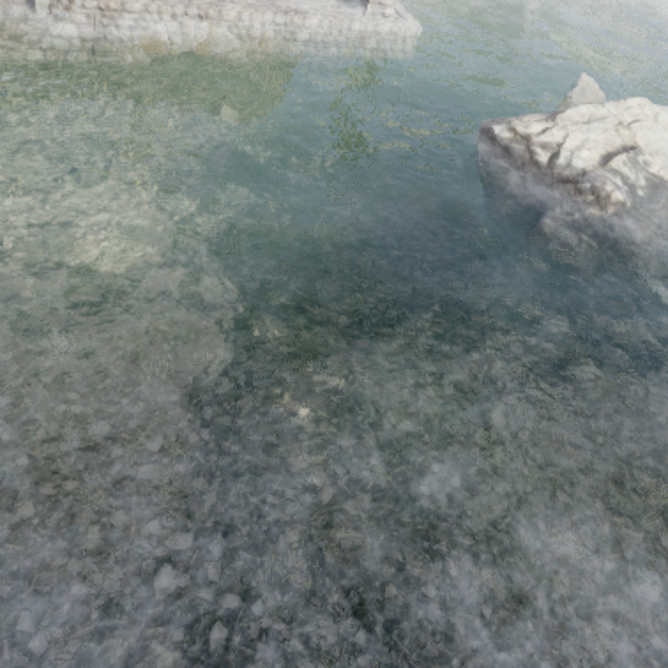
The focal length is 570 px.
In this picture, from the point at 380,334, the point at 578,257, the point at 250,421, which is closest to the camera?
the point at 250,421

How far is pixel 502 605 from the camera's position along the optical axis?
6.45 m

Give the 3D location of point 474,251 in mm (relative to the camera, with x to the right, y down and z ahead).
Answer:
(2654, -1564, 10314)

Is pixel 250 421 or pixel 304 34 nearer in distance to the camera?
pixel 250 421

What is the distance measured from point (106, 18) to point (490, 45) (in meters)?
10.6

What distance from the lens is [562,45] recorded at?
1676 centimetres

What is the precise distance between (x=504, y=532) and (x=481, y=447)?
44.4 inches

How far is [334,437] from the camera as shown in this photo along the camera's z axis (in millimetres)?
7546

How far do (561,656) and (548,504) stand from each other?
1.68 m

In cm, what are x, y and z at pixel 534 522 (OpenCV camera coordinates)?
(250, 228, 714)

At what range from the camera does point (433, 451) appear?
24.9ft

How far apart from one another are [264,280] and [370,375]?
2353mm

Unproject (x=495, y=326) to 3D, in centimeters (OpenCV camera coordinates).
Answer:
(271, -16, 927)

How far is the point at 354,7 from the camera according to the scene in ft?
45.8

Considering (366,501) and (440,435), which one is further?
(440,435)

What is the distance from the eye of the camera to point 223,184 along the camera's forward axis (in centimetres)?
1037

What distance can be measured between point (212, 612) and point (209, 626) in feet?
0.40

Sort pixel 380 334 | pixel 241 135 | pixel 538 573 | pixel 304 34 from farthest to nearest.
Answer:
pixel 304 34 → pixel 241 135 → pixel 380 334 → pixel 538 573

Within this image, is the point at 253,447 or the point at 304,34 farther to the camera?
the point at 304,34

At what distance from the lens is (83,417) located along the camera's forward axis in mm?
7250

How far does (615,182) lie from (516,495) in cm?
634

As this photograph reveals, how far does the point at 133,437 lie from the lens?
23.6 feet

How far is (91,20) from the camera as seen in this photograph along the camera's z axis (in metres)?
11.3
